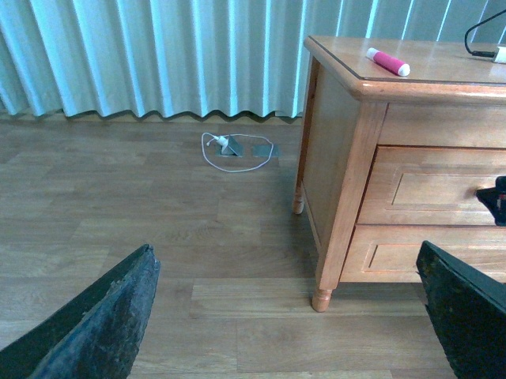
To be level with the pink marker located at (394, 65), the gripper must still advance 37.0 centimetres.
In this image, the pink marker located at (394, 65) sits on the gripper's right.
